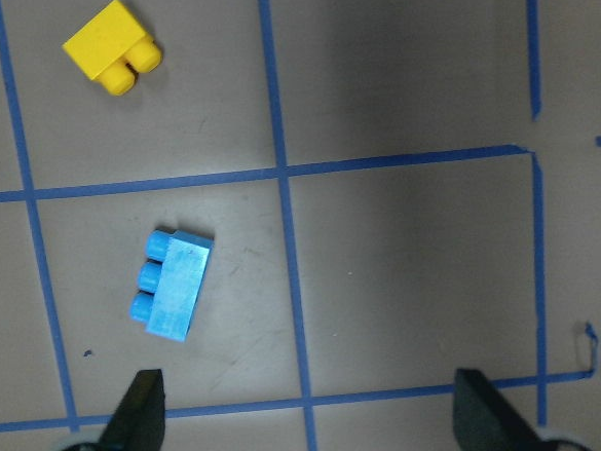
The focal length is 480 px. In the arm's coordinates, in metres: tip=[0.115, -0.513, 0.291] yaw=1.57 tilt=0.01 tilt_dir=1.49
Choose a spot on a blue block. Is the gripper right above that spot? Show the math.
Blue block: at (171, 278)
Spot straight below the gripper: (285, 230)
Error right in the image ~ -0.106 m
Error up in the image ~ -0.037 m
Image right, in the arm's axes = (cos(yaw), sin(yaw)) = (cos(1.57), sin(1.57)) = (0.001, 1.000)
Image up, in the arm's axes = (-sin(yaw), cos(yaw)) = (-1.000, 0.001)
Move = error right * image right + error up * image up = -0.106 * (0.001, 1.000) + (-0.037) * (-1.000, 0.001) = (0.037, -0.106) m
Target = tip + move = (0.115, -0.513) + (0.037, -0.106) = (0.152, -0.619) m
Length of the move = sqrt(0.037**2 + (-0.106)**2) = 0.112 m
Lined up (within 0.02 m)? 0.112 >= 0.02, so no
